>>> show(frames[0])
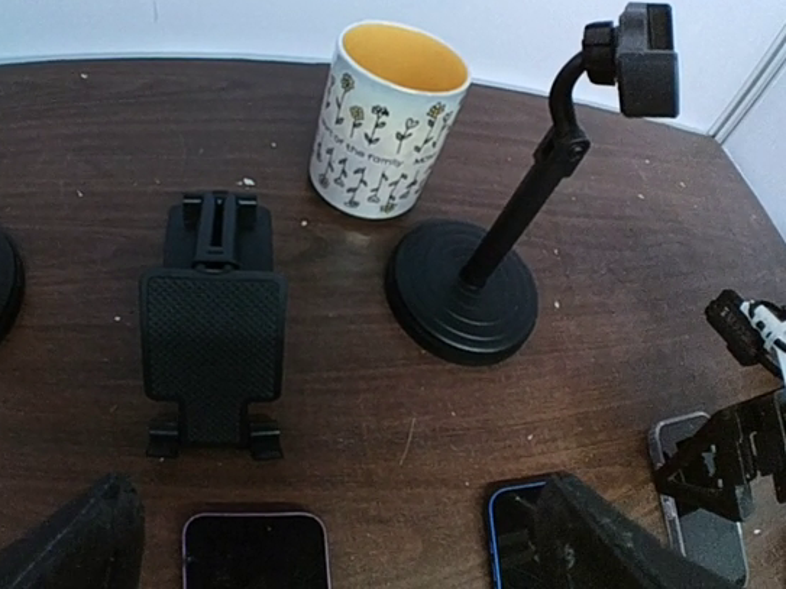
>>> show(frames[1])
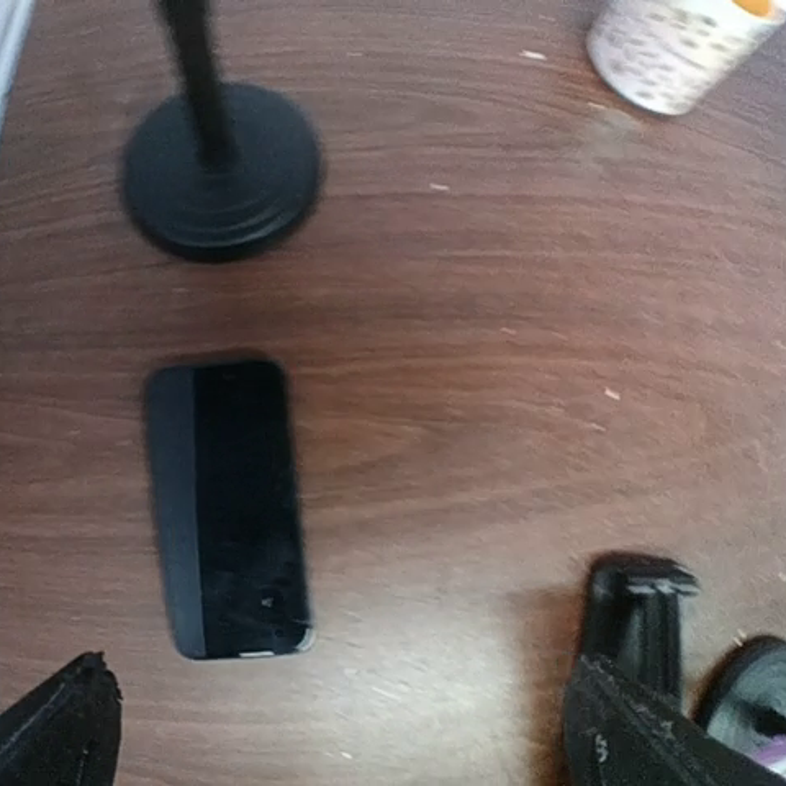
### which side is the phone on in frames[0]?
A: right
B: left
B

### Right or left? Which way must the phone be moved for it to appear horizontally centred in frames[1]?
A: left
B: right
B

